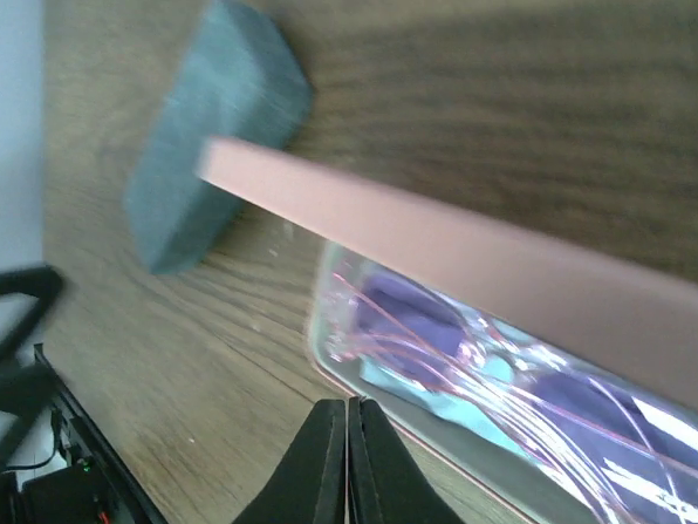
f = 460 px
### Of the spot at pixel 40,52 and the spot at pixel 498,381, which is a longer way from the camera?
The spot at pixel 40,52

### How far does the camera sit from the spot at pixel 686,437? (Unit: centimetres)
12.0 centimeters

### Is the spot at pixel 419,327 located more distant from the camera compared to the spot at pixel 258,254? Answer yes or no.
No

